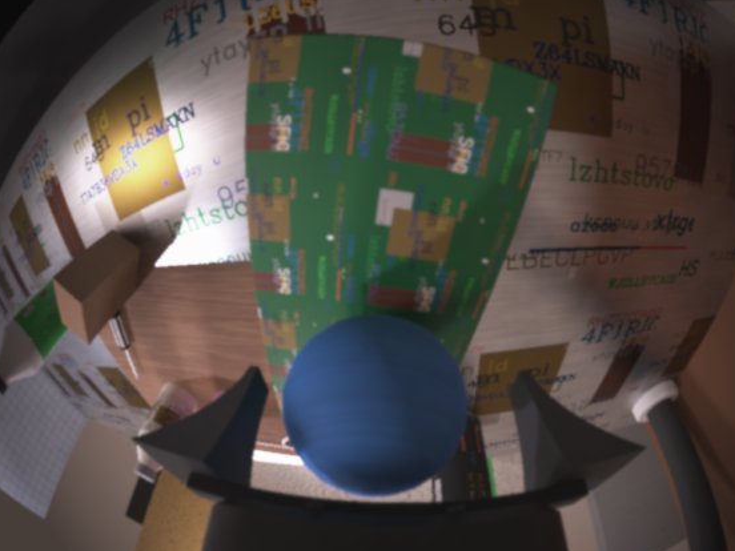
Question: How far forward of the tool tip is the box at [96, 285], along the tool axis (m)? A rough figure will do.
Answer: about 0.06 m

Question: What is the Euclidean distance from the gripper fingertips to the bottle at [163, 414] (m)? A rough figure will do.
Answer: about 0.36 m

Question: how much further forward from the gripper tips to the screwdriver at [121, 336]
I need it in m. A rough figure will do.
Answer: about 0.11 m

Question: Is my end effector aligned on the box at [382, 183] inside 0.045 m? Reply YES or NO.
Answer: NO

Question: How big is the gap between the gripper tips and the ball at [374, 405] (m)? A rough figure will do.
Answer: about 0.04 m

